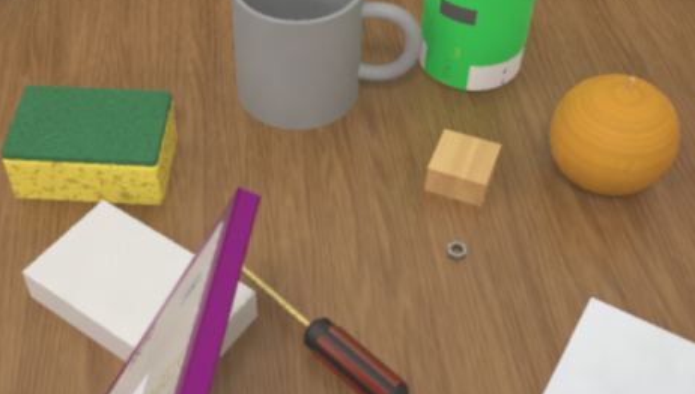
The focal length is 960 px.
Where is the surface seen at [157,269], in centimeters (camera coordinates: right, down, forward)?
(-9.8, 3.7, 48.6)

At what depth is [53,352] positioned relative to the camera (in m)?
0.478

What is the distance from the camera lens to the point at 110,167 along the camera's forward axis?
1.708ft

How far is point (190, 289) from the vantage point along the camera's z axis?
0.308 metres

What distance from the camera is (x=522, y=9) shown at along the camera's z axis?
0.573 meters

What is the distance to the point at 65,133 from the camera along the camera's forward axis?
0.526 m

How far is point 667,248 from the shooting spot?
539 mm

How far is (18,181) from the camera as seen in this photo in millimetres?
531

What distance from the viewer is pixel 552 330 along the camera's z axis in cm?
50.1

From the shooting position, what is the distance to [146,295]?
47.6cm
